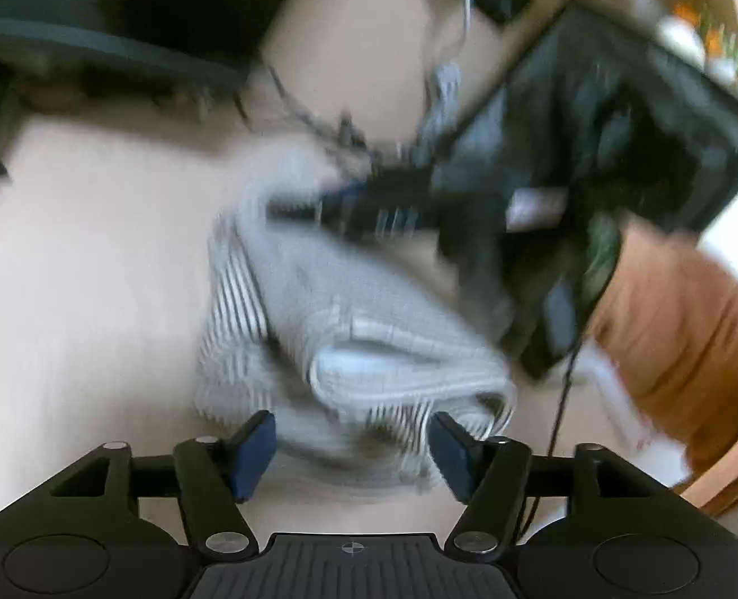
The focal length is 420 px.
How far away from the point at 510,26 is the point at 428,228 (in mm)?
517

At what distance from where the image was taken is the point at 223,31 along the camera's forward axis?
0.249m

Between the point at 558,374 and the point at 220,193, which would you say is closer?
the point at 220,193

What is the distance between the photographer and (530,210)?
0.221 meters

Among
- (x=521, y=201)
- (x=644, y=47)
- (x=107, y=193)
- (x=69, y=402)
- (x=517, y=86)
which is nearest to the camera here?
(x=69, y=402)

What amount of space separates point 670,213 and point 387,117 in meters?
0.425

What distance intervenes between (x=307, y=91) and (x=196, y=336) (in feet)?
1.396

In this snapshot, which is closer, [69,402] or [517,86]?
[69,402]

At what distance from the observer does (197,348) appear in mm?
228

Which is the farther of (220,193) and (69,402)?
(220,193)

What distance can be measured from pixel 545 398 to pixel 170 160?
0.466m

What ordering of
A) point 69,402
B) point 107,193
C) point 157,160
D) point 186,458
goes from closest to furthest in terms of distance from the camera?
point 186,458, point 69,402, point 107,193, point 157,160

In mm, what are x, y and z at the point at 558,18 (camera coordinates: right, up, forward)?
(271, 400, 452)

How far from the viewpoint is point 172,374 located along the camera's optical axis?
0.676 ft

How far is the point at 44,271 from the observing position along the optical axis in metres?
0.190

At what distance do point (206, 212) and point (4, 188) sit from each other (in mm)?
166

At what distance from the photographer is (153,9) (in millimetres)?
212

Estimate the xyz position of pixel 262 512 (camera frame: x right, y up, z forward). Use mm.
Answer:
(-51, -104, 182)

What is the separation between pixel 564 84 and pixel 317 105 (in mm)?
342

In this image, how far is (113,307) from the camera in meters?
0.208

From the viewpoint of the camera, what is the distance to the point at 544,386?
1.543ft

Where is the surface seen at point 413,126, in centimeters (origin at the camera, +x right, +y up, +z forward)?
(7.3, 27.7, 63.0)

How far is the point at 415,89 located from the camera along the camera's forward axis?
57.9 cm
